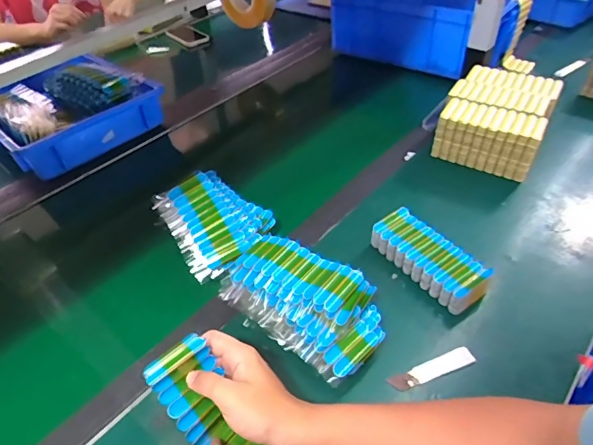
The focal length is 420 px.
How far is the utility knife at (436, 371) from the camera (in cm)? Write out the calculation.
Opposite edges: (393, 386), (471, 352)
Actual size across the view ≈ 9.6 cm
Size in the image = √((471 − 393)² + (386 − 352)²) = 85 px
Distance from the camera = focal length × actual size ÷ size in the image = 420 × 9.6 ÷ 85 = 47.4 cm
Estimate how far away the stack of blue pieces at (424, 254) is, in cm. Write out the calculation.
Opposite edges: (376, 222), (482, 297)
Actual size across the view ≈ 17.6 cm
Size in the image = √((482 − 376)² + (297 − 222)²) = 130 px
Distance from the camera = focal length × actual size ÷ size in the image = 420 × 17.6 ÷ 130 = 56.9 cm
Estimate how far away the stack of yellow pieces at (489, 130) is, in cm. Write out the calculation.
Opposite edges: (445, 102), (545, 132)
Actual size across the view ≈ 18.7 cm
Size in the image = √((545 − 445)² + (132 − 102)²) = 104 px
Distance from the camera = focal length × actual size ÷ size in the image = 420 × 18.7 ÷ 104 = 75.5 cm
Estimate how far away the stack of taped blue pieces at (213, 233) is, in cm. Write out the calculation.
Opposite edges: (190, 175), (238, 257)
Actual size across the view ≈ 13.8 cm
Size in the image = √((238 − 190)² + (257 − 175)²) = 95 px
Distance from the camera = focal length × actual size ÷ size in the image = 420 × 13.8 ÷ 95 = 61.0 cm
